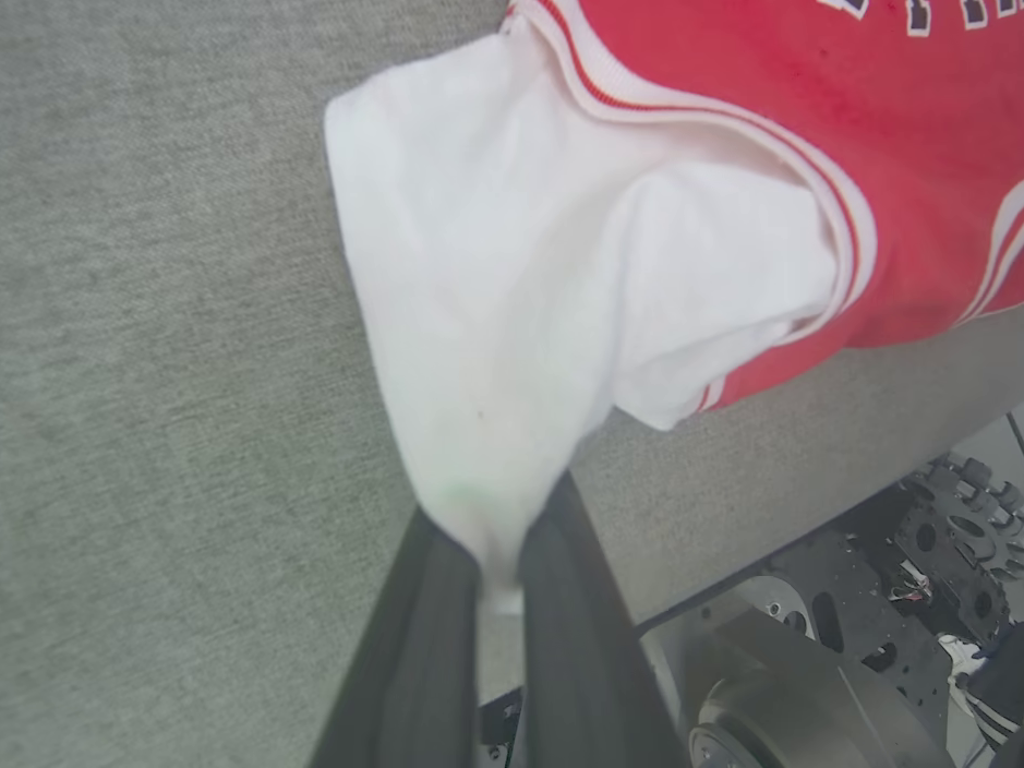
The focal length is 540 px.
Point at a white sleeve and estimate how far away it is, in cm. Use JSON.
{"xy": [506, 254], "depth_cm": 12.6}
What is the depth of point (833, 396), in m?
0.188
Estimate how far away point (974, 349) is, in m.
0.214
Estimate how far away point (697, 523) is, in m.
0.177
